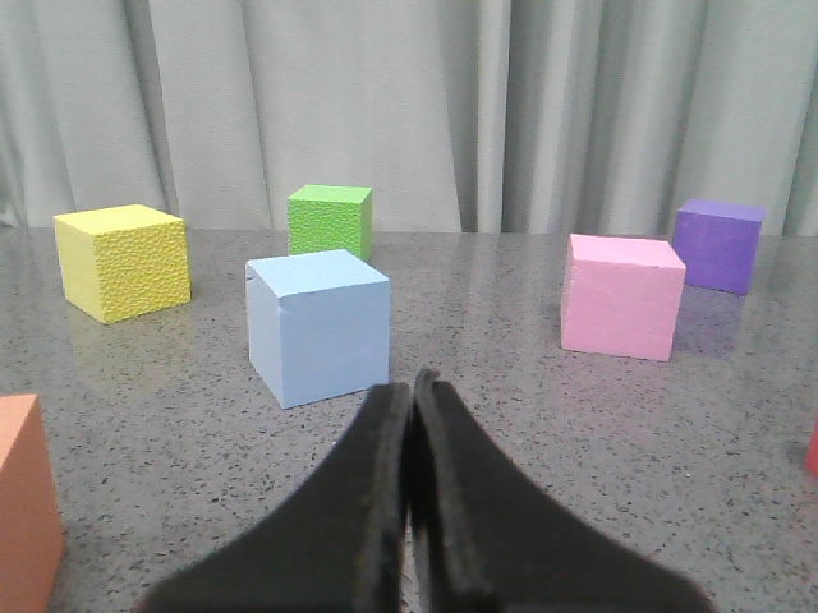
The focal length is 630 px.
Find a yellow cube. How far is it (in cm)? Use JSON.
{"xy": [124, 261], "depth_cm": 40.1}
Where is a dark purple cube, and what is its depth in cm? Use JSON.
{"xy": [717, 244], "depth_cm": 49.5}
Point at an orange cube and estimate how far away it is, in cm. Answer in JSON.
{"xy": [26, 505], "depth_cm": 18.4}
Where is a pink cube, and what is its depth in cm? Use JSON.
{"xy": [621, 296], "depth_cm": 36.9}
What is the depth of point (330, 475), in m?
0.084
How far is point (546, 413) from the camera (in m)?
0.315
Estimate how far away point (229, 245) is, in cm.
58.0
